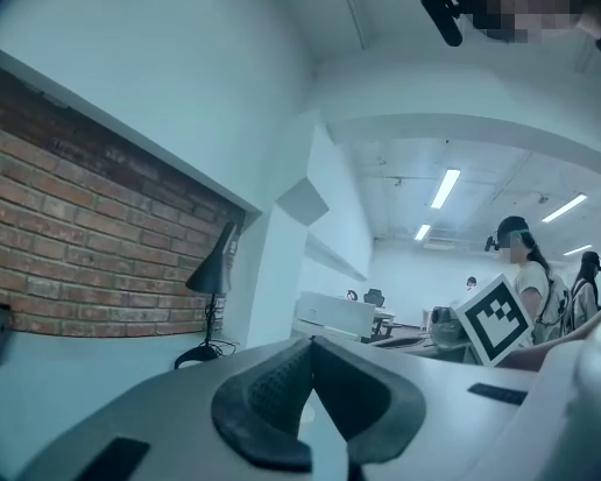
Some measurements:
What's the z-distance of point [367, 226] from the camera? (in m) ~3.97 m
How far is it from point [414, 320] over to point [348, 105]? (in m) ~5.41 m
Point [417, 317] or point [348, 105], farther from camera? point [417, 317]
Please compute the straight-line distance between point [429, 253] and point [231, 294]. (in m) ~5.64 m
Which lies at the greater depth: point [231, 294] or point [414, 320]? point [414, 320]
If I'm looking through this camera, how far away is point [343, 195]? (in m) ~2.19 m
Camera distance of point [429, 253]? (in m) ~4.56 m
